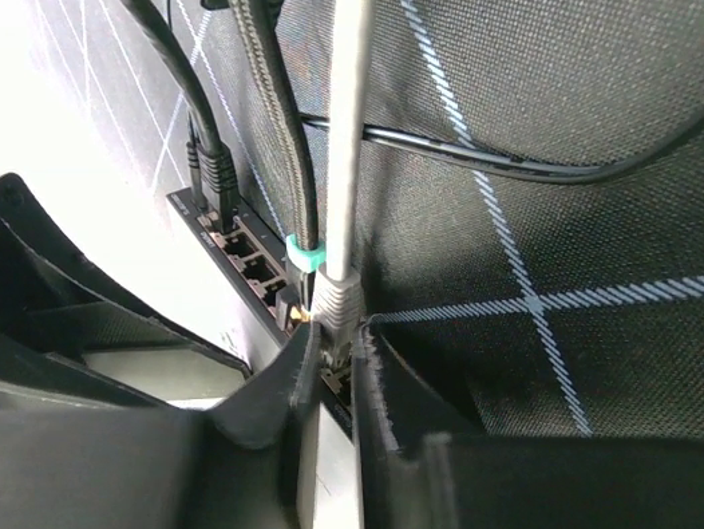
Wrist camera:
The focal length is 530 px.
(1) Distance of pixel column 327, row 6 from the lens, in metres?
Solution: Approx. 0.115 m.
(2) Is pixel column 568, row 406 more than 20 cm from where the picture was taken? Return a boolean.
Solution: False
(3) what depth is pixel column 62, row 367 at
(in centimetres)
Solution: Approx. 16.2 cm.
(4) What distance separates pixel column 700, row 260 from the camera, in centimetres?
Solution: Approx. 6.9 cm.
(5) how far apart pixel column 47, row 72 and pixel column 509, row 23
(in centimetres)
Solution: Approx. 67.6 cm.
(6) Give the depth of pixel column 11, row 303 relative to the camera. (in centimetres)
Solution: Approx. 18.9 cm.
